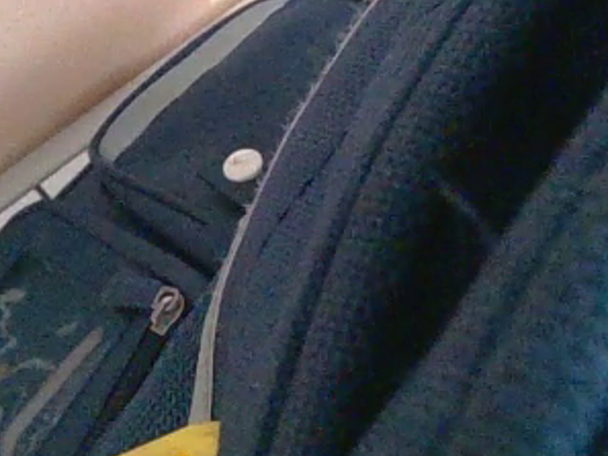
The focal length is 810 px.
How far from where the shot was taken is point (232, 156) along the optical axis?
0.360 meters

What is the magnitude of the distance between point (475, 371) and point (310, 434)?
0.016 m

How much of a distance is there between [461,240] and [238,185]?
11.44 inches

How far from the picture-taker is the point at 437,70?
6.3 cm

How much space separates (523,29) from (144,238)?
305mm

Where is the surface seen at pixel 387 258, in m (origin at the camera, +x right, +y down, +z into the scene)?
(0.006, 0.002, 0.063)

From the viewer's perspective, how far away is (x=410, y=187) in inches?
2.46

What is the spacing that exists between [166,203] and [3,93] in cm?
15.2

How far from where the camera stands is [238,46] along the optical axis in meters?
0.398

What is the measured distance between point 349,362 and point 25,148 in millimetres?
448

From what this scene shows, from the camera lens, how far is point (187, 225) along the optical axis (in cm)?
34.6

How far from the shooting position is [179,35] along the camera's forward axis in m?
0.502

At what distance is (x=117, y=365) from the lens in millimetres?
321

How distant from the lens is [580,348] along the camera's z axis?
0.048 m

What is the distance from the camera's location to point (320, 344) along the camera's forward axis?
6.3cm

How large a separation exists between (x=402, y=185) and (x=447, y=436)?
20mm

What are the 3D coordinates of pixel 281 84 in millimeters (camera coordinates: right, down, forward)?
(-11, -68, 383)

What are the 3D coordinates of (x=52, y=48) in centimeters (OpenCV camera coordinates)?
(-14.2, -10.1, 44.2)
